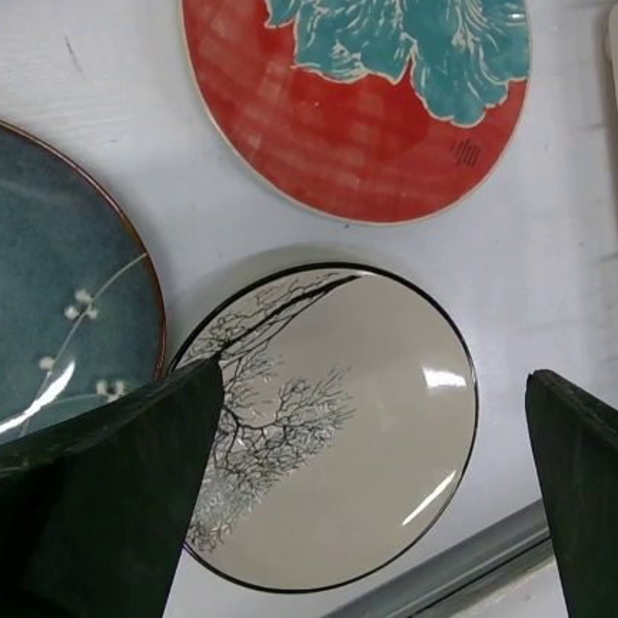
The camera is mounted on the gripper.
With respect to the picture, does the teal plate near x=52, y=309 head down or up to reach the teal flower?
up

fingertips past the teal plate near x=52, y=309 after moving the gripper 2 inches forward? Return a boolean.
false

Based on the image, should the gripper go left or right to retreat from the teal flower?
right

Which lateral direction decreases the gripper's distance from the teal plate near x=52, y=309?
left

